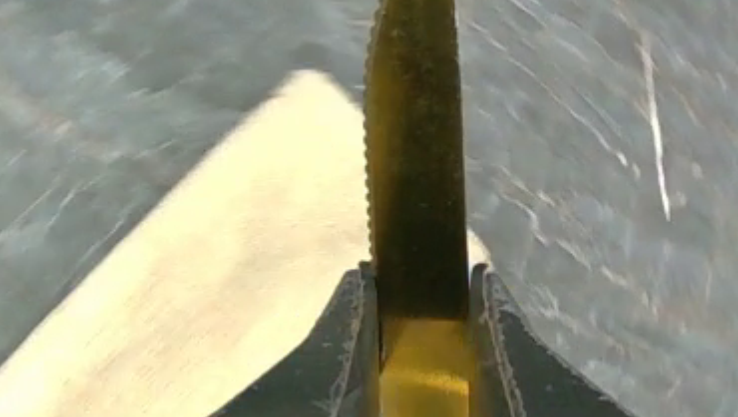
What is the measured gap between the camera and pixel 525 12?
0.30 m

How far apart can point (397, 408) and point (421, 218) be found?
0.03 metres

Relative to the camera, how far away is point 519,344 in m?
0.11

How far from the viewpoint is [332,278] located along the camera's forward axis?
0.25 m

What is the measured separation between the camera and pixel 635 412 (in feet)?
0.98

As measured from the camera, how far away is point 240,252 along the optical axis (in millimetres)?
231

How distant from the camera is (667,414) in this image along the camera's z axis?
30.4 cm

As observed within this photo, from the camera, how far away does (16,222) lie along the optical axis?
0.24 metres

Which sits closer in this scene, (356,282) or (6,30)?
(356,282)

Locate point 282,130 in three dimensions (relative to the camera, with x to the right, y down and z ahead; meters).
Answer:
(-0.022, -0.021, 0.233)

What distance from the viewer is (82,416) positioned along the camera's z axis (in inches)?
8.68

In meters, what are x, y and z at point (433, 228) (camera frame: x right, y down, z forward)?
(0.010, 0.003, 0.132)

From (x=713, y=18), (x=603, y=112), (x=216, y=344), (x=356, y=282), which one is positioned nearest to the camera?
(x=356, y=282)

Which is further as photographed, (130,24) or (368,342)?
(130,24)

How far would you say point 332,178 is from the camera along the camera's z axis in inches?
9.32

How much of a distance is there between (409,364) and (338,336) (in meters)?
0.03

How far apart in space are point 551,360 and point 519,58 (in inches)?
8.31

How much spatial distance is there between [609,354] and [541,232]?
0.05 metres

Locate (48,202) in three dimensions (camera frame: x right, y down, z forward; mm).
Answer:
(-87, -2, 243)

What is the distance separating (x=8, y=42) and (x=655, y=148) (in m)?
0.22

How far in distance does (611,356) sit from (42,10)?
0.696 feet

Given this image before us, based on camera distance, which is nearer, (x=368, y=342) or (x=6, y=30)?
(x=368, y=342)

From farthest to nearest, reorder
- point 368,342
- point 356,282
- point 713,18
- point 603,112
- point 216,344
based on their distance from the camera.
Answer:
point 713,18
point 603,112
point 216,344
point 356,282
point 368,342
